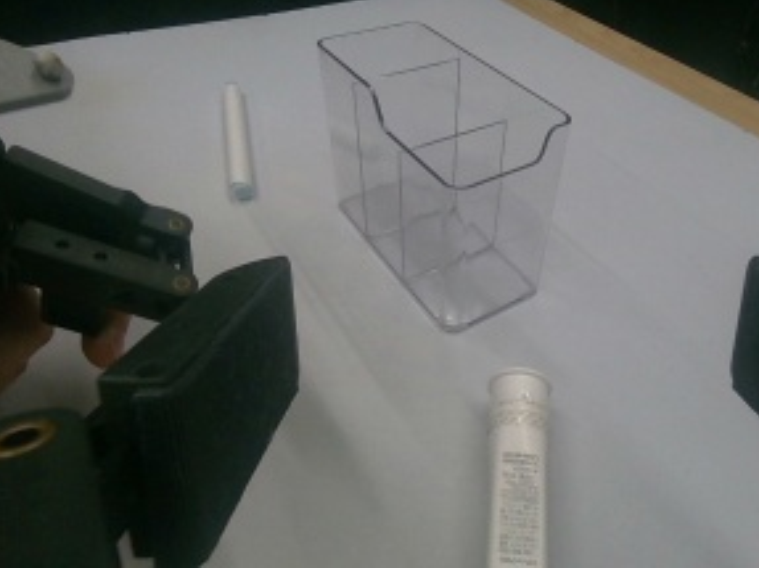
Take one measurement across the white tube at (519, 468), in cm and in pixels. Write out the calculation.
Actual size ~ 1.9 cm
Endpoints: (494, 468), (547, 469)
Size in pixels = sqrt((547 - 494)**2 + (469 - 468)**2) = 53 px
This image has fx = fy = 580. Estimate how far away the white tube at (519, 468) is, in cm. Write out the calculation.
Distance from the camera = focal length * actual size / size in pixels = 580 * 1.9 / 53 = 20.8 cm
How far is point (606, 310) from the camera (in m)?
0.30
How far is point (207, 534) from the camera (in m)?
0.07
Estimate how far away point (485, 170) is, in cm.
28.5
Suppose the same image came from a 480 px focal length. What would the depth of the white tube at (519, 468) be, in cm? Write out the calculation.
Distance from the camera = focal length * actual size / size in pixels = 480 * 1.9 / 53 = 17.2 cm
